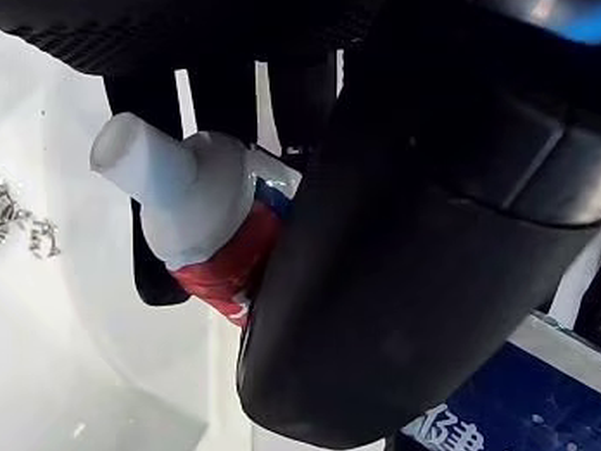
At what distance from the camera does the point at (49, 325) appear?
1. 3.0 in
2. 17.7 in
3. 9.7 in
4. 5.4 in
2
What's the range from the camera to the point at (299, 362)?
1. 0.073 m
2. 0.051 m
1
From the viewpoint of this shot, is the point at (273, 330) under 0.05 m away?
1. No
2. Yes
1
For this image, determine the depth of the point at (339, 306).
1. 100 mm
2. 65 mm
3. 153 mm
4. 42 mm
2
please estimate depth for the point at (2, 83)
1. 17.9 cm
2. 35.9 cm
2
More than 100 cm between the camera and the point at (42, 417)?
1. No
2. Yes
1
